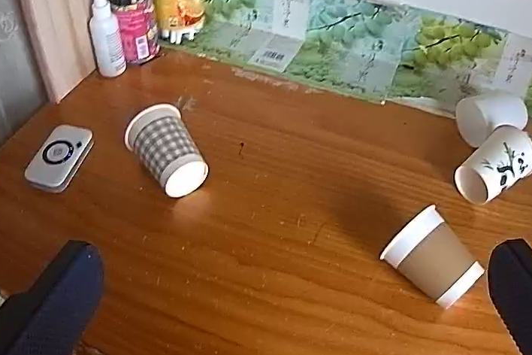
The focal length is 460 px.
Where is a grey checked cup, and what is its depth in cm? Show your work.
Location: (167, 150)
Edge pixels: (142, 109), (187, 195)
Size in the image = √((187 - 142)² + (195 - 109)²) = 97 px
True size ≈ 10.7 cm
Depth = focal length × true size / size in the image = 460 × 10.7 / 97 = 50.7 cm
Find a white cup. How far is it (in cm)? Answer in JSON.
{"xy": [491, 116], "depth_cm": 54.6}
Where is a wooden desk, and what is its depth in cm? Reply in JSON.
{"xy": [291, 347], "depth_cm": 37.0}
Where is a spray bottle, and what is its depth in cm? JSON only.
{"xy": [107, 35], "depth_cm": 62.0}
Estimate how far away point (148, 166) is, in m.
0.483
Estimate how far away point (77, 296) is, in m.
0.091
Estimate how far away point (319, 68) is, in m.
0.694
